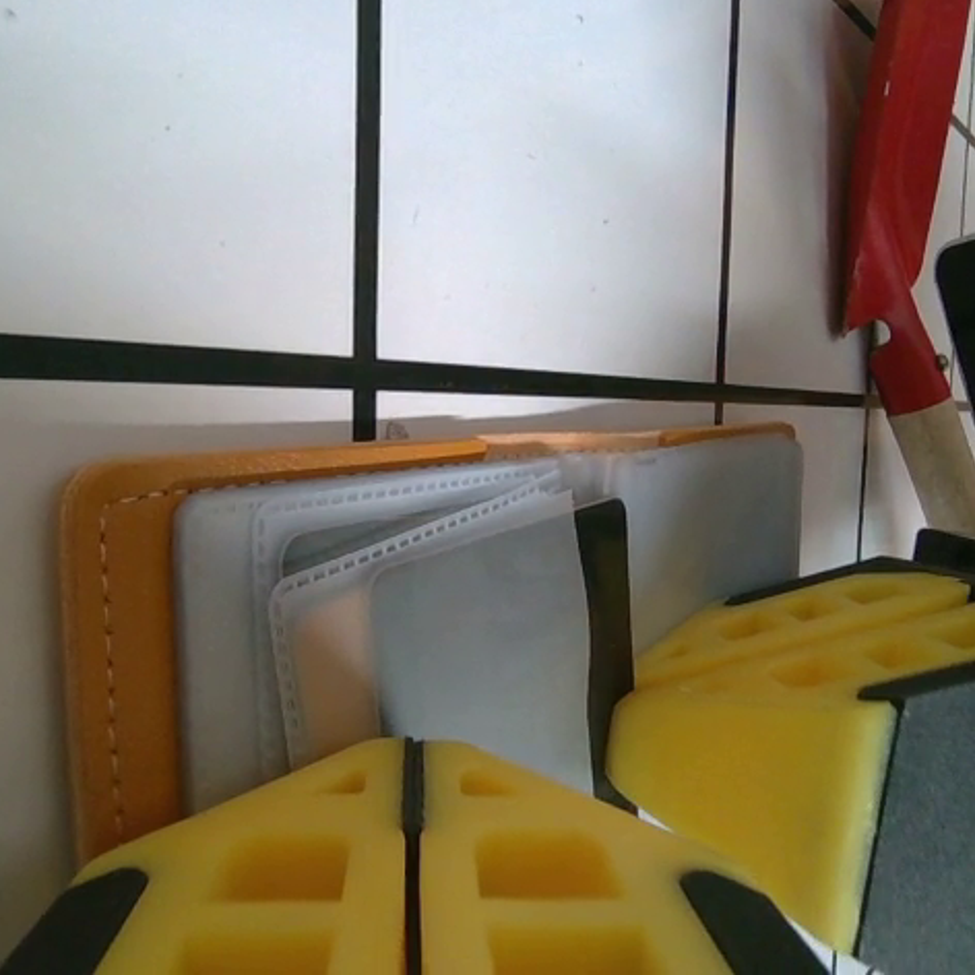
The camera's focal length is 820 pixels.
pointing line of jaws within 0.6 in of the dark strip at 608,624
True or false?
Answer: False.
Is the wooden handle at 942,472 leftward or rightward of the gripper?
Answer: Right.
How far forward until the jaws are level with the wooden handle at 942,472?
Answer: Around 5.6 in.
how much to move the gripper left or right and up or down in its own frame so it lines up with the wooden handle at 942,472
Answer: Right 6.0 in; down 1.1 in.
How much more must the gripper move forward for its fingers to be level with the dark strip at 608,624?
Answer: Around 1.4 in.
